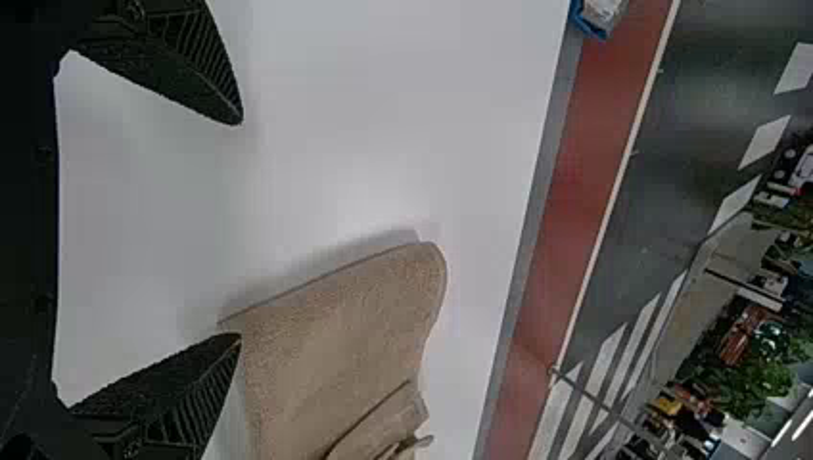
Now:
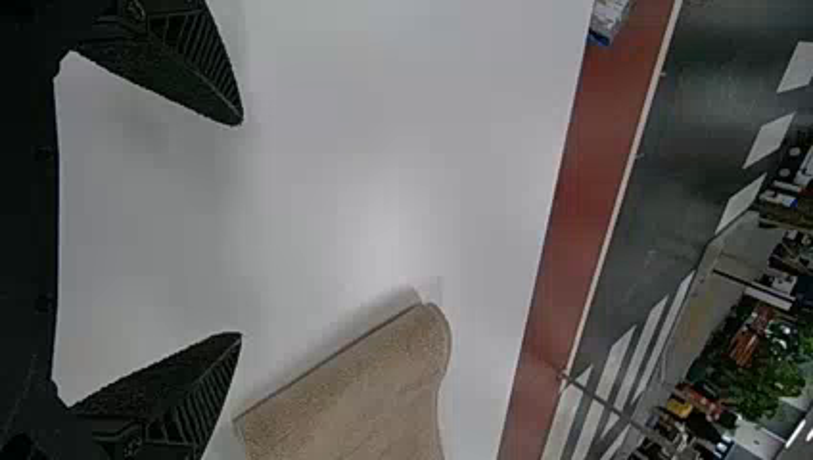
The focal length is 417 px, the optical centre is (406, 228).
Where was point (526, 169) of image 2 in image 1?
[502, 150]
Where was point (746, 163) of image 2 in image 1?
[742, 164]
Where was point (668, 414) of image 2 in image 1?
[657, 412]
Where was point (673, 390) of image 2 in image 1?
[663, 388]
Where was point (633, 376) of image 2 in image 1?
[623, 374]
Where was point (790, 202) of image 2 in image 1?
[784, 204]
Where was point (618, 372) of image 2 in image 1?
[608, 369]
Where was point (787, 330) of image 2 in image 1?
[776, 331]
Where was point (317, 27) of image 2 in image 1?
out of view
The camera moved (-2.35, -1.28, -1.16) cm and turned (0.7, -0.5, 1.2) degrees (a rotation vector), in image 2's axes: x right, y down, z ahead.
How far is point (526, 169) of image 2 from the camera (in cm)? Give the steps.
Match in image 1: (502, 150)
Lens distortion: small
Corrected for the turn = (502, 150) rotated by (-0.7, 0.5, -1.2) degrees = (504, 153)
Parallax in x = 504 - 526 = -22 px
Pixels from centre = 504 - 406 = 98 px
Depth = (focal length * move right - pixels from centre * move ahead) / parallax = (417 * (-2.35) - 98 * (-1.16)) / (-22) = (-979.95 - (-113.68)) / (-22) = -866.27 / (-22) = 39.4 cm
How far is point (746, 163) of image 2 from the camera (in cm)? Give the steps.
Match in image 1: (742, 164)
Lens distortion: small
Corrected for the turn = (742, 164) rotated by (-0.7, 0.5, -1.2) degrees = (746, 162)
Parallax in y = 162 - 163 = -1 px, too small to triangulate
Estimated depth: about 518.4 cm
